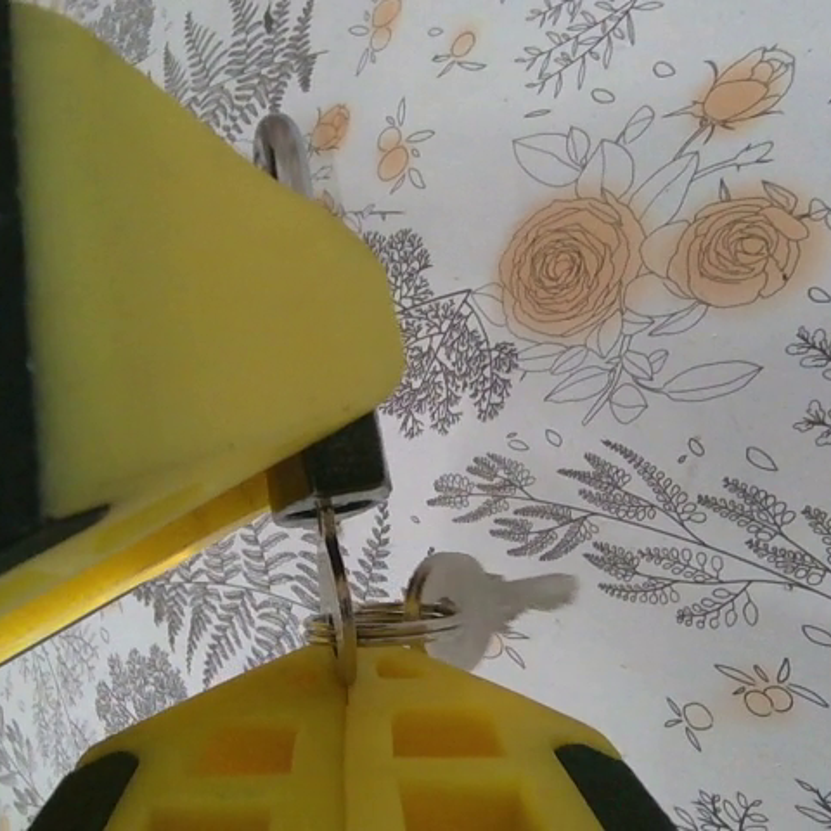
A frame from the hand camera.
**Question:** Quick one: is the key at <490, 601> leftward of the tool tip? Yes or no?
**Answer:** No.

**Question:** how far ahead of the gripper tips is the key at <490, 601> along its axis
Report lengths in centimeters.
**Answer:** Approx. 7.5 centimeters.

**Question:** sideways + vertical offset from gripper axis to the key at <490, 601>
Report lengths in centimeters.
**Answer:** Right by 4.2 centimeters / down by 5.2 centimeters.

